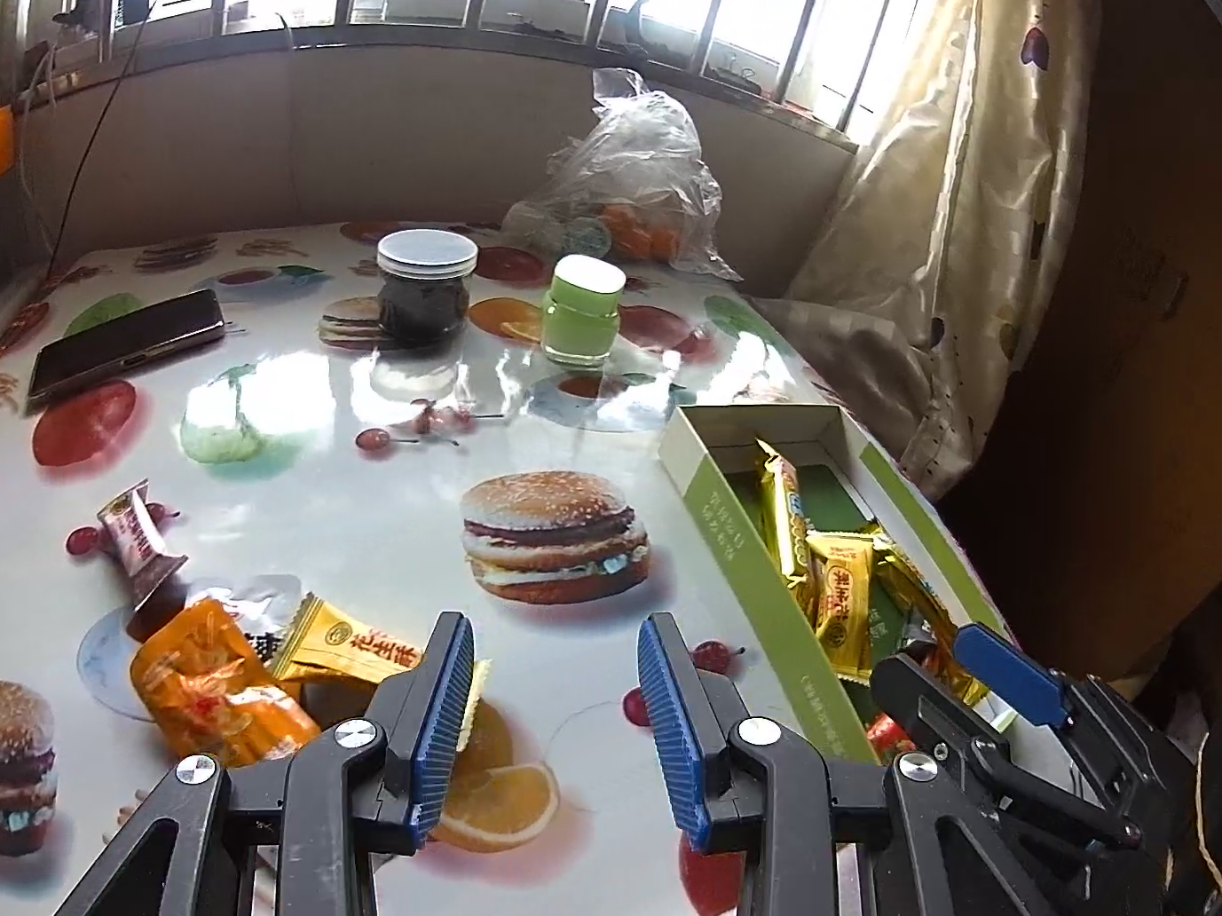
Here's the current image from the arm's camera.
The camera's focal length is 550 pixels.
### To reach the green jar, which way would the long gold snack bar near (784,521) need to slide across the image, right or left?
left

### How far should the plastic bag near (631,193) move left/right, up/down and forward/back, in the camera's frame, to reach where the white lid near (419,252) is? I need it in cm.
left 16.6, down 12.5 and back 12.9

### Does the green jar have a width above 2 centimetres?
Yes

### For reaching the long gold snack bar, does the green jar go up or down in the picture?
down

